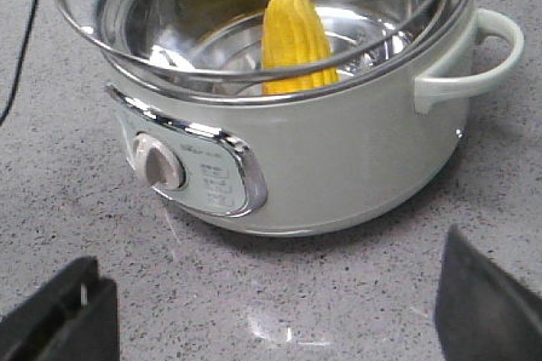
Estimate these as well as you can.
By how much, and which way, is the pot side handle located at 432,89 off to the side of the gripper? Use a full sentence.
In the left-right direction, the pot side handle located at 432,89 is displaced from the claw by 8.5 centimetres to the right.
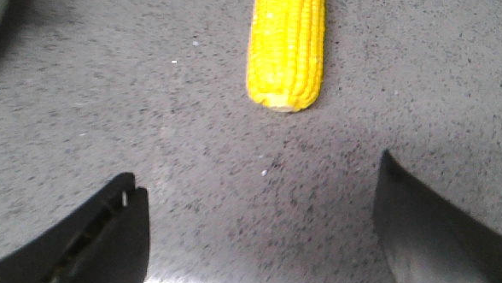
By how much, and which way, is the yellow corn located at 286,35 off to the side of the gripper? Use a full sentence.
In the left-right direction, the yellow corn located at 286,35 is displaced from the claw by 1.9 centimetres to the right.
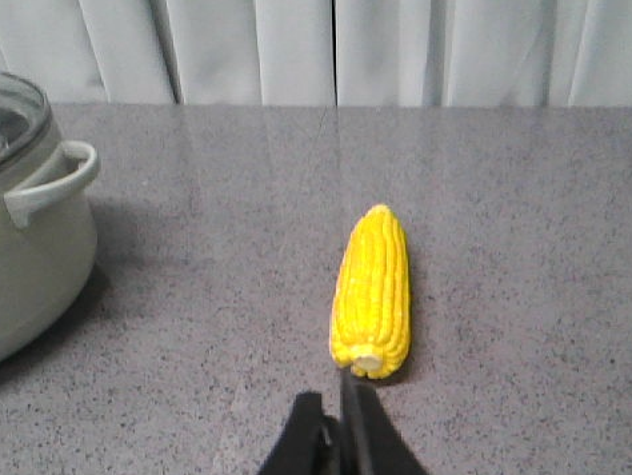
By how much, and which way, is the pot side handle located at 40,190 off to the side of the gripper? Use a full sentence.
In the left-right direction, the pot side handle located at 40,190 is displaced from the claw by 17.4 centimetres to the left.
